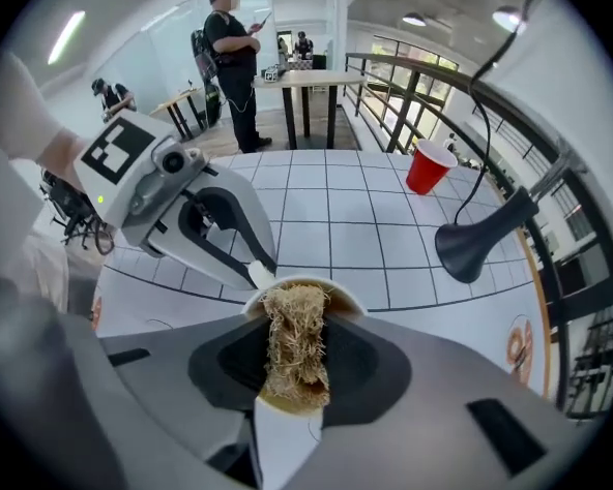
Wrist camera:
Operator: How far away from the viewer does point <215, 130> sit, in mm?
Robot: Somewhere near 1928 millimetres.
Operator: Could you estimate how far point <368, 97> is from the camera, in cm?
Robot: That's 191.8 centimetres.
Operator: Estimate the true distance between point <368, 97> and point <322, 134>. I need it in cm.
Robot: 140.1 centimetres
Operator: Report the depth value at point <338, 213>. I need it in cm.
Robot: I'd estimate 22.9 centimetres.
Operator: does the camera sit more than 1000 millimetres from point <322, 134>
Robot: yes
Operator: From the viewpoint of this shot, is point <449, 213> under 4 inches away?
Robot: no
